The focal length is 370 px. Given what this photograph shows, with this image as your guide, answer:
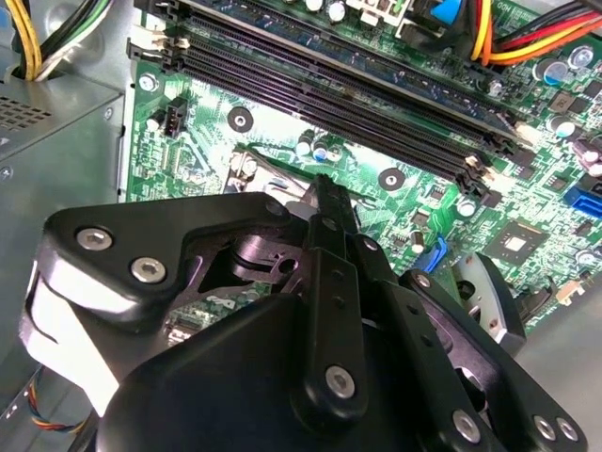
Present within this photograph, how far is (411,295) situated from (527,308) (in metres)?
0.132

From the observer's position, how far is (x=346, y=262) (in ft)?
0.329

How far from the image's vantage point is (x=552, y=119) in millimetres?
148

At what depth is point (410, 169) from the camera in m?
0.171

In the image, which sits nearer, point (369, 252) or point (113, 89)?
point (369, 252)

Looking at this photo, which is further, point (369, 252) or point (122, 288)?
point (369, 252)

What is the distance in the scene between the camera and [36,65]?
0.488ft

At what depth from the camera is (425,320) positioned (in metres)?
0.092

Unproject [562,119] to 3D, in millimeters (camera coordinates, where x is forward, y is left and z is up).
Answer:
(146, -104, 42)

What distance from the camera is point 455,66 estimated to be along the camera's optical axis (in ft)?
0.470

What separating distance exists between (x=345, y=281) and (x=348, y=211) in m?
0.055

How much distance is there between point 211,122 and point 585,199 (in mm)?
170

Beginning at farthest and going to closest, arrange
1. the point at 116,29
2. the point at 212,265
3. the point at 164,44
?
1. the point at 116,29
2. the point at 164,44
3. the point at 212,265

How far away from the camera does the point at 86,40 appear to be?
16.6cm

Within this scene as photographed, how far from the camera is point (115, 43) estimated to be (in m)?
0.166

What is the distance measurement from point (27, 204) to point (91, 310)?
98 mm

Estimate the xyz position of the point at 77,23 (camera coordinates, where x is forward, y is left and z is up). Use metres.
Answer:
(0.144, 0.087, 0.079)

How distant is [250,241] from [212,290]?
0.018 metres

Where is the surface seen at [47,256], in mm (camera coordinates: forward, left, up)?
(67, 46, -6)

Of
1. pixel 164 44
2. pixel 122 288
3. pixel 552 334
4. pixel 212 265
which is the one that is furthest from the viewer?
pixel 552 334

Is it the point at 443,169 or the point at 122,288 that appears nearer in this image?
the point at 122,288

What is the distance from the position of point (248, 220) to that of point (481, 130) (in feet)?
0.334

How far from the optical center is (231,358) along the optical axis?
66 mm
